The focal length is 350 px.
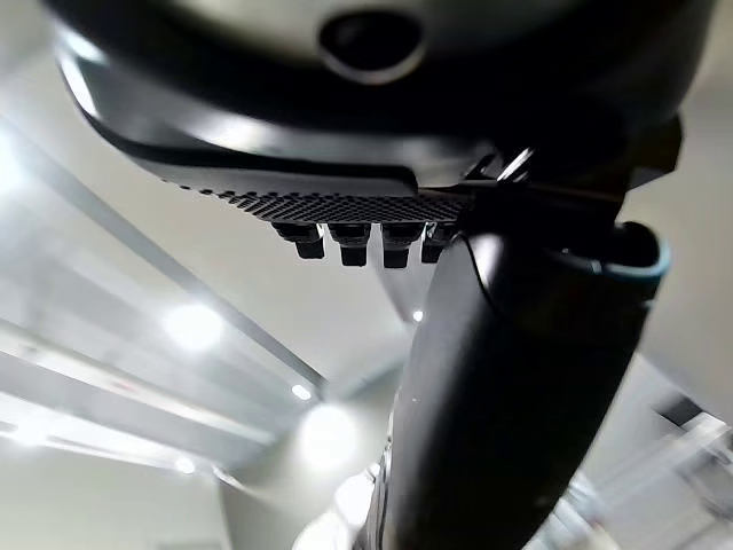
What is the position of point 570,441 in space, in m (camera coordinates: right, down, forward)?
(0.035, 0.028, 0.065)

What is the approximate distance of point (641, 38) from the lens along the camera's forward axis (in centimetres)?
4.6

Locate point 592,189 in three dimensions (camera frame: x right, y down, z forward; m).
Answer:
(0.035, -0.017, 0.058)

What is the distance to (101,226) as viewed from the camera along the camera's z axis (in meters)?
1.455

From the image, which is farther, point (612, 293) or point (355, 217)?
point (355, 217)

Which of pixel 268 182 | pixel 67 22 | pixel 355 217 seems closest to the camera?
pixel 67 22

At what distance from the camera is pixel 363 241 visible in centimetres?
13.3

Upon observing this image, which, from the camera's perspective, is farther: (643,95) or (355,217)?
(355,217)

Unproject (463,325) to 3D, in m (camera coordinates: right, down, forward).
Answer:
(0.016, 0.007, 0.065)

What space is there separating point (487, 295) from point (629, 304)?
0.070 ft

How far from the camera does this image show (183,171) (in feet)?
0.200

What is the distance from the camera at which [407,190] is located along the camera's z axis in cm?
6.6

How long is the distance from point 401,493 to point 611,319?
0.201 ft

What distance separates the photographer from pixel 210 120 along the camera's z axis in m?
0.052

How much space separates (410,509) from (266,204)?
79 mm

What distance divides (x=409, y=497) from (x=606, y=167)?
0.078 m

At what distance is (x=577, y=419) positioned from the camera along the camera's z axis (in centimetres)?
6.3

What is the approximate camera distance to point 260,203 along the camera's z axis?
8.1 cm

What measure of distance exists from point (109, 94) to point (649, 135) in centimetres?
8.1

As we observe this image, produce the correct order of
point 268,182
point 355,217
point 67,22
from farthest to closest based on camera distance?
point 355,217 → point 268,182 → point 67,22

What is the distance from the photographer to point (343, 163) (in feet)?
0.190

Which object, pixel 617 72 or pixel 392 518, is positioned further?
pixel 392 518
